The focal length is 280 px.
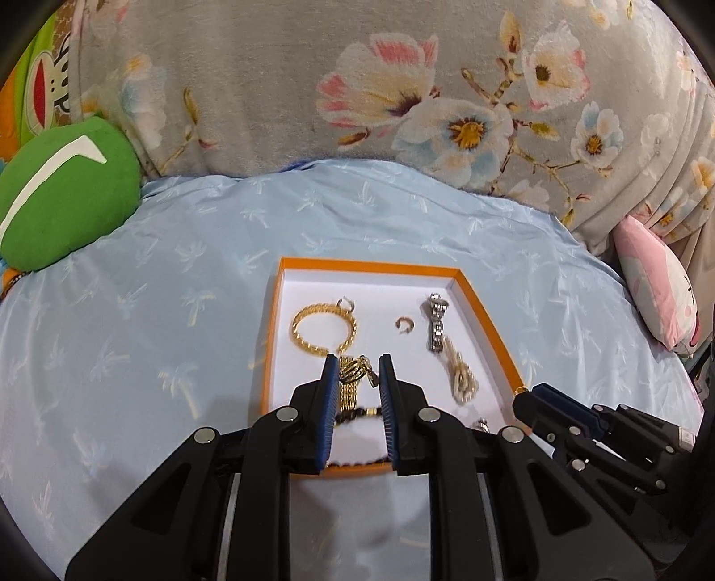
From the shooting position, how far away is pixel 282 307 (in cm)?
26.5

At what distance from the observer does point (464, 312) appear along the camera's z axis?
0.30 metres

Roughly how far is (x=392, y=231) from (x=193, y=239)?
276 millimetres

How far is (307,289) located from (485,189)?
1.428 ft

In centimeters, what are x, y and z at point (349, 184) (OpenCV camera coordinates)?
(-1.3, -16.7, 41.5)

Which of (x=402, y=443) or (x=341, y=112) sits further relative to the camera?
(x=341, y=112)

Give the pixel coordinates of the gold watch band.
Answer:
(349,389)

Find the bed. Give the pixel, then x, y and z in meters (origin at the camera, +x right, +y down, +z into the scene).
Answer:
(178, 313), at (-0.179, 0.023, 0.232)

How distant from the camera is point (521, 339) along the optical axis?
28.3 cm

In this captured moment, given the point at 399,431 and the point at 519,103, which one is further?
the point at 519,103

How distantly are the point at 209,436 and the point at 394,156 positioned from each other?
19.32 inches

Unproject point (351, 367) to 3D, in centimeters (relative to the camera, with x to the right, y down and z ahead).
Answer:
(-0.5, 6.4, 22.1)

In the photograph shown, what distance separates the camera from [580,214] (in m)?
0.48

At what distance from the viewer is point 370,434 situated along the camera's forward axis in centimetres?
18.3

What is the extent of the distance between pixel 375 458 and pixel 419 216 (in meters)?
0.34

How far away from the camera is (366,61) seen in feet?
1.00

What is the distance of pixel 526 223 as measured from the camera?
47.2cm

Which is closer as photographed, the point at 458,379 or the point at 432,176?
the point at 458,379

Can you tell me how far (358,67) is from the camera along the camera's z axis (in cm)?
31.3

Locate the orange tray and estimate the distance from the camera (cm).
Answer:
(370, 267), 29.8 cm
